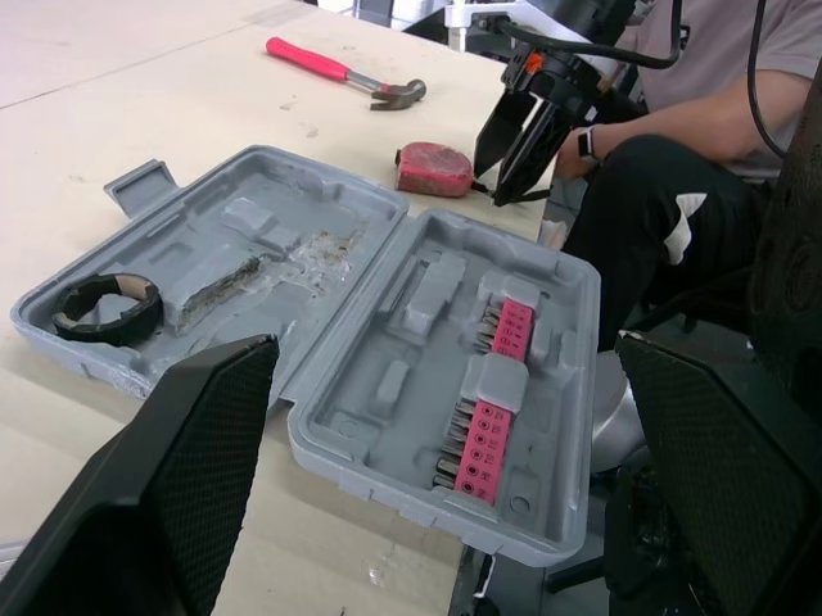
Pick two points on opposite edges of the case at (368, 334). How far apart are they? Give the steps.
Actual size ≈ 24.9 cm
Endpoints: (124, 228), (589, 431)
Apparent size = √((589 - 124)² + (431 - 228)²) = 507 px
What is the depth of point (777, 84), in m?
0.730
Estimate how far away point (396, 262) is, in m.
0.286
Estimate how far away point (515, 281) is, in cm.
29.3
